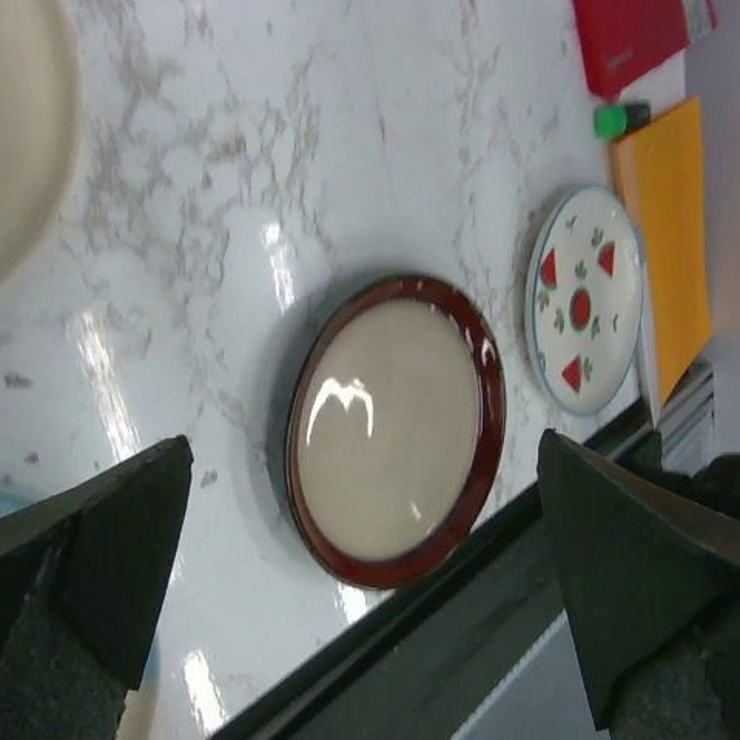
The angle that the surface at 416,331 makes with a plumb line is 71°.
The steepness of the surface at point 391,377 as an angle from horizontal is 1°.
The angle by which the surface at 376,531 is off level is 21°.
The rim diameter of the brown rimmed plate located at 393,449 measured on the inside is 18.7 cm.
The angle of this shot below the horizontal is 46°.
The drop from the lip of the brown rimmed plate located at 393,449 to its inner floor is 1.9 cm.
